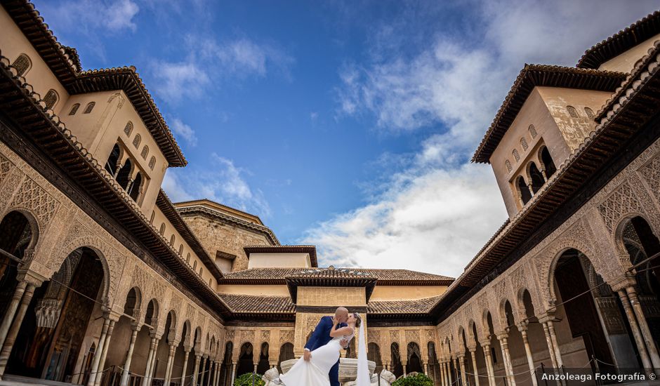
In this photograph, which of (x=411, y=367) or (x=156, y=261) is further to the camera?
(x=411, y=367)

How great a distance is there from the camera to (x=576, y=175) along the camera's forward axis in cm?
814

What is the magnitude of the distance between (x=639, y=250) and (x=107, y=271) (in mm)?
14569

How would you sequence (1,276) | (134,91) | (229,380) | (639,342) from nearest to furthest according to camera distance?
1. (639,342)
2. (1,276)
3. (134,91)
4. (229,380)

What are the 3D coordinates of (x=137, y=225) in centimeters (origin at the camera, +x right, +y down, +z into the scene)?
(-538, 91, 1064)

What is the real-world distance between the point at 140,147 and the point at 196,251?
9.18 meters

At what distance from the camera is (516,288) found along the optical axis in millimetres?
11281

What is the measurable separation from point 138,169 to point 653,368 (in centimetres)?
1405

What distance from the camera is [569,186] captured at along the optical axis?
8.46 meters

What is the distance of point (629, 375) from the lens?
892 cm

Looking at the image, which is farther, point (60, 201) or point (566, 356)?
point (566, 356)

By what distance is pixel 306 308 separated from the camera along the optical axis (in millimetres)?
17188

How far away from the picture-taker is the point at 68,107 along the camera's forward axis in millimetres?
11219

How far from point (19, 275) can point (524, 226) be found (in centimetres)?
1148

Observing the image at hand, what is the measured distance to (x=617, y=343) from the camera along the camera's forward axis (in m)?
10.7

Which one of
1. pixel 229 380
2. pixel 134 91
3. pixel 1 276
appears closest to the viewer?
pixel 1 276

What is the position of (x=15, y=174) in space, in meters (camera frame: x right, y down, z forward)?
(-5.71, -0.34, 6.88)

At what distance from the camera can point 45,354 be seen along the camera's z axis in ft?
34.9

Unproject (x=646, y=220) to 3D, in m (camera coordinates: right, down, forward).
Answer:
(5.56, 0.47, 6.67)

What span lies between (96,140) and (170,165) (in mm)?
4594

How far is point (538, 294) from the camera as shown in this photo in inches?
396

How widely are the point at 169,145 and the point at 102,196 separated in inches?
204

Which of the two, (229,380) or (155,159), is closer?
(155,159)
